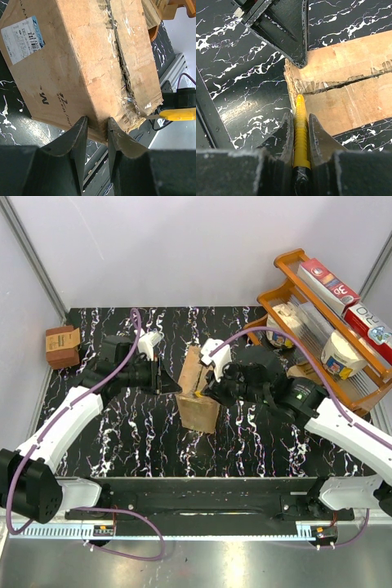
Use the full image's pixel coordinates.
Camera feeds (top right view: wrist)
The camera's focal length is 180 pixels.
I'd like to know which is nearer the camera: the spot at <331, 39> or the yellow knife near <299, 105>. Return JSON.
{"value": "yellow knife near <299, 105>"}

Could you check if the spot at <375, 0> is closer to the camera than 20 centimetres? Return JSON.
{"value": false}

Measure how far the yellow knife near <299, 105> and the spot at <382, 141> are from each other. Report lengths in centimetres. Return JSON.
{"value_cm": 33.4}

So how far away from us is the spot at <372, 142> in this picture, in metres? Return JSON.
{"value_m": 0.413}

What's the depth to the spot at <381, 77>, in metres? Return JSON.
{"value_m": 0.216}

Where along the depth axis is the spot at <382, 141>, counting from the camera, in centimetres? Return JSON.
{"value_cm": 41.3}

